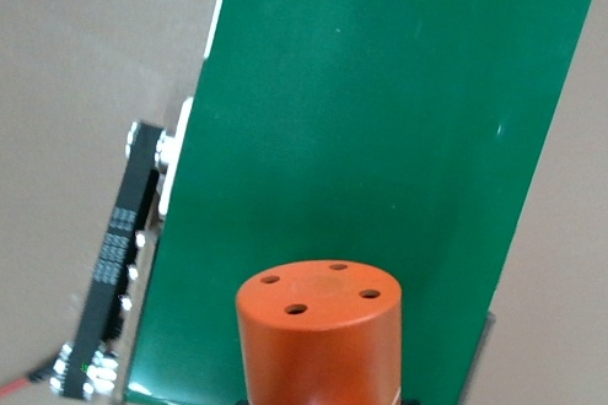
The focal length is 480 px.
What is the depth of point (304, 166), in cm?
19.7
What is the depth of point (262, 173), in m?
0.195
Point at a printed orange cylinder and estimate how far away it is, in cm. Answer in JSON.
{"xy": [321, 320], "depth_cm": 11.6}
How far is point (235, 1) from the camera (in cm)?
18.1
